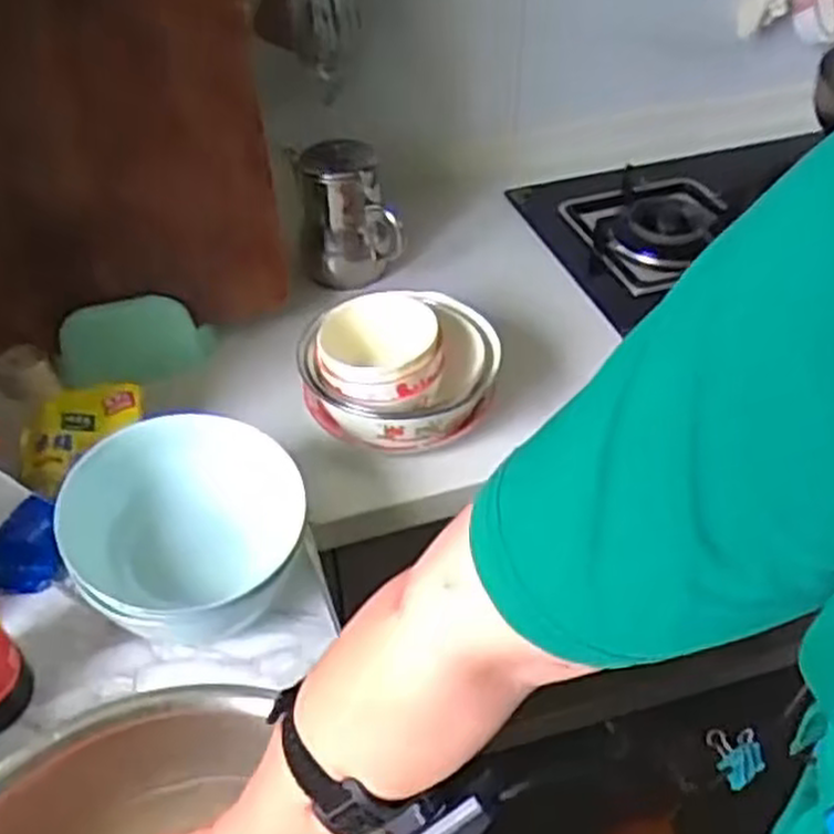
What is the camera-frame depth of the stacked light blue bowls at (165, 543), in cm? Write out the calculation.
Edge pixels: (54, 525), (305, 525)
Actual size across the line of sight ≈ 21.3 cm
Apparent size = 305 - 54 = 251 px
Focal length ≈ 860 px
Distance from the camera = focal length * actual size / apparent size = 860 * 21.3 / 251 = 73.0 cm
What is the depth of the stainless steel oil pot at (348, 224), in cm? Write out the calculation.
Edge pixels: (340, 139), (356, 290)
Actual size across the line of sight ≈ 18.9 cm
Apparent size = sqrt((356 - 340)^2 + (290 - 139)^2) = 152 px
Distance from the camera = focal length * actual size / apparent size = 860 * 18.9 / 152 = 106.9 cm
